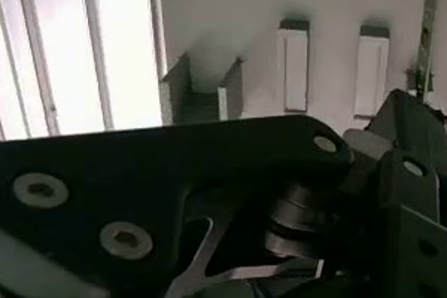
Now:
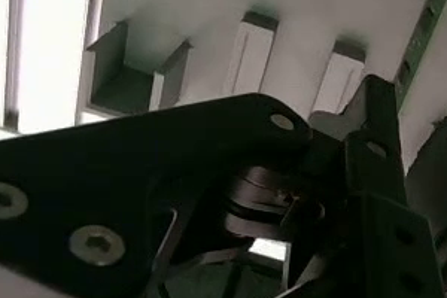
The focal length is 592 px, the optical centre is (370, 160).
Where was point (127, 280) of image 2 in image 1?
on the gripper
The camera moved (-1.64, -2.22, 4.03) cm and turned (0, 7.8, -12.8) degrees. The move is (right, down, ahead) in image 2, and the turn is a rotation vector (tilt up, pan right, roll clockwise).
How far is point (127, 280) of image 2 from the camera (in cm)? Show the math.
In image 1: it moves with the camera, so can't triangulate
Estimated depth: about 6.7 cm
